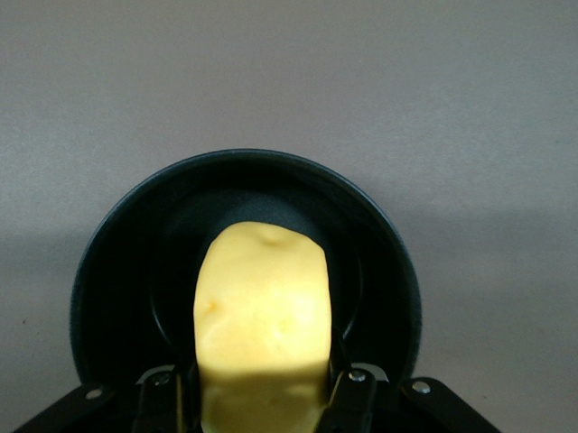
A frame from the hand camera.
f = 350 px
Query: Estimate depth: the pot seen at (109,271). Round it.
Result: about 7 inches
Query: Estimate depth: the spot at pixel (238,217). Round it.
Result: about 9 inches
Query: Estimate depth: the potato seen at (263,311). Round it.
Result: about 5 inches
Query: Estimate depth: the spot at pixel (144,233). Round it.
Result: about 8 inches
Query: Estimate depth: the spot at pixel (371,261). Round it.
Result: about 8 inches
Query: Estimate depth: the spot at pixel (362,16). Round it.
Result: about 10 inches
